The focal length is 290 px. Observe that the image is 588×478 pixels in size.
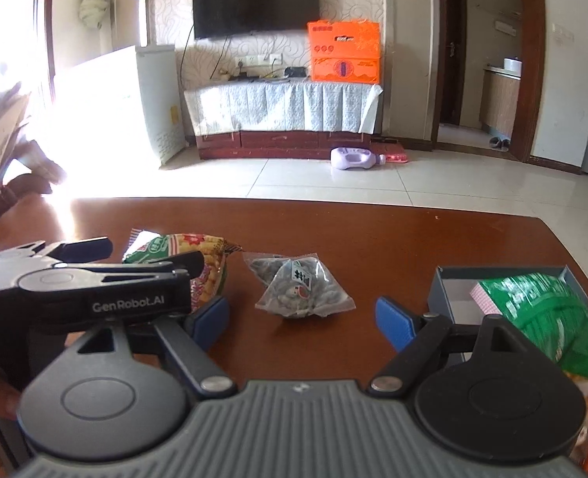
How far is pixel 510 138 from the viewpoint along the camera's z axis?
2152 mm

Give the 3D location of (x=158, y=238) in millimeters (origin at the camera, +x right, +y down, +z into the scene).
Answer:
(-117, 0, 233)

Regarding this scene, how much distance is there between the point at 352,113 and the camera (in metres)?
1.580

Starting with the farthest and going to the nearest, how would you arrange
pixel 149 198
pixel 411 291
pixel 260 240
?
pixel 149 198 > pixel 260 240 > pixel 411 291

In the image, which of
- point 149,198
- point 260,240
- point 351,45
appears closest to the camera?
point 260,240

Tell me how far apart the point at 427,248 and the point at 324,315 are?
16.7 centimetres

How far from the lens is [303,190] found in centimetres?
145.7

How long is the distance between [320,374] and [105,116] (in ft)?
6.988

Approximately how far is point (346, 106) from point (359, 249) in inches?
58.43

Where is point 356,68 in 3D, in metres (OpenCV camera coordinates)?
(0.349, -0.969, 1.430)

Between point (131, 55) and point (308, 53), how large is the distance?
1216 millimetres

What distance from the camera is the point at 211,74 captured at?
1.940m

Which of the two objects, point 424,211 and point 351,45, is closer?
point 424,211

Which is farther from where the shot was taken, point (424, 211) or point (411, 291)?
point (424, 211)

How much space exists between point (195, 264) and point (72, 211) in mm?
457

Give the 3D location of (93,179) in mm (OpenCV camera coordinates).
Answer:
(-1539, -438, 1808)

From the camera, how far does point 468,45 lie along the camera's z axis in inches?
91.81

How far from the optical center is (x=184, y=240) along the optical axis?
237mm

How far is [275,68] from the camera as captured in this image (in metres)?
1.872

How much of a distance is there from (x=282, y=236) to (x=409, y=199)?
3.811ft

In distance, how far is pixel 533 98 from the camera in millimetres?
1577

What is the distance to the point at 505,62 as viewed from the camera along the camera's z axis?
2024 millimetres

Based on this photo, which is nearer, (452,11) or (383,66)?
(383,66)
